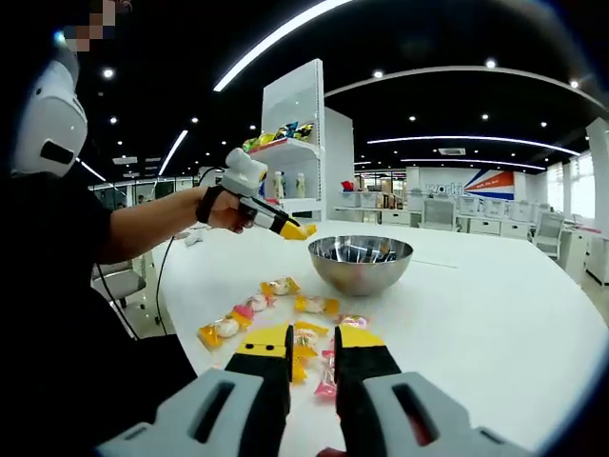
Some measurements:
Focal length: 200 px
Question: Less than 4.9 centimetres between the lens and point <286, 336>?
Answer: No.

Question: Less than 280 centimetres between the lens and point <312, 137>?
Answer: Yes.

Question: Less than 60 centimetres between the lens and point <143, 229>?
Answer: Yes.

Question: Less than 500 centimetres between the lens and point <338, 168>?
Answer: Yes.

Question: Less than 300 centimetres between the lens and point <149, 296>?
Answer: Yes.

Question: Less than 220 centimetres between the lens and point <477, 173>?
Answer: No.

